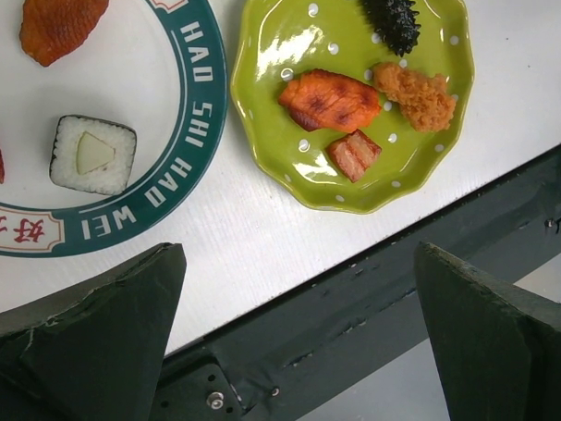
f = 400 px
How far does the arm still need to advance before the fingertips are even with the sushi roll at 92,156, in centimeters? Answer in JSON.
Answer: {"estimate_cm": 8.1}
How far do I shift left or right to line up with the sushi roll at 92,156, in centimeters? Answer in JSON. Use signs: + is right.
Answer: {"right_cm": -11.5}
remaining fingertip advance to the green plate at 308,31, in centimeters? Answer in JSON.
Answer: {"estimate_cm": 18.3}
